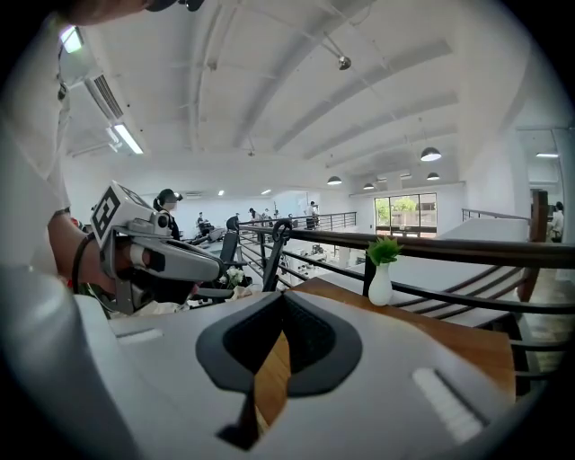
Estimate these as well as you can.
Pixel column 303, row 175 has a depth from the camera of 5.46 m.
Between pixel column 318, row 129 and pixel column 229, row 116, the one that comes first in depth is pixel column 229, row 116.
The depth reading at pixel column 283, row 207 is 5.69 m.
